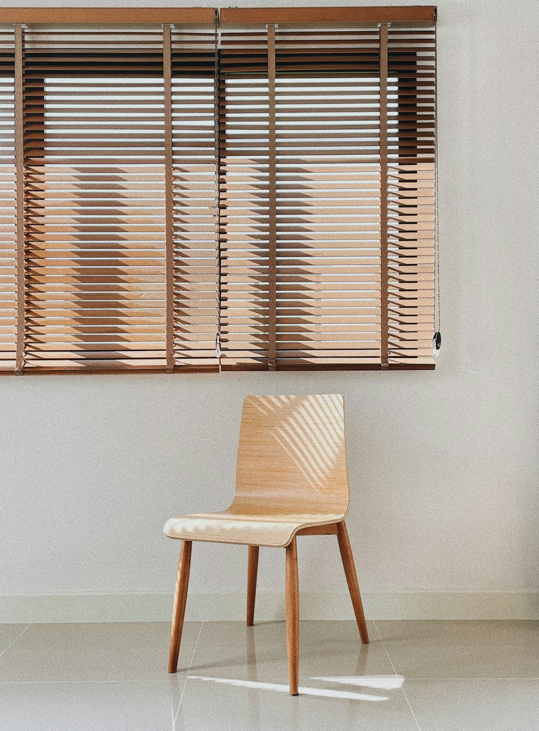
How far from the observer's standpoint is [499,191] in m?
2.42

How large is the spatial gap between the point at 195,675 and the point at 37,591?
819 mm

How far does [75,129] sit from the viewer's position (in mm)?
2396

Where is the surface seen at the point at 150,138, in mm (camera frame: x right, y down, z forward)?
(-450, -862, 2398)

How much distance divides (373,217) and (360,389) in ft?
2.15

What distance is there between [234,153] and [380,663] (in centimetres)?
185

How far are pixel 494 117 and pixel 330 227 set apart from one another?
2.49ft

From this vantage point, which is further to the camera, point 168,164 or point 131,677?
point 168,164

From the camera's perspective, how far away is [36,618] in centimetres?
237

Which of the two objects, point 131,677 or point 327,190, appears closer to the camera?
point 131,677

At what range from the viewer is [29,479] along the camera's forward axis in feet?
7.89

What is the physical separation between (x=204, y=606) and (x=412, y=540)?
82 cm

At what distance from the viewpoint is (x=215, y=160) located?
2.40 m

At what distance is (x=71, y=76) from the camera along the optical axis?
7.85 feet

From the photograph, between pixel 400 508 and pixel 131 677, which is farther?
pixel 400 508

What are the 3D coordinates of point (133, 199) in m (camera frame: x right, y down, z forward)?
(-0.51, -0.63, 2.40)

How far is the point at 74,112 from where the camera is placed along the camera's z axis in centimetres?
239

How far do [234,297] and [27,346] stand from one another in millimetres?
802

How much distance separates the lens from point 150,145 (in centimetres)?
239

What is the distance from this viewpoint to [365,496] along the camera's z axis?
95.0 inches

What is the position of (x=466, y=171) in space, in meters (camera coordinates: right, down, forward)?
(0.75, -0.74, 2.42)
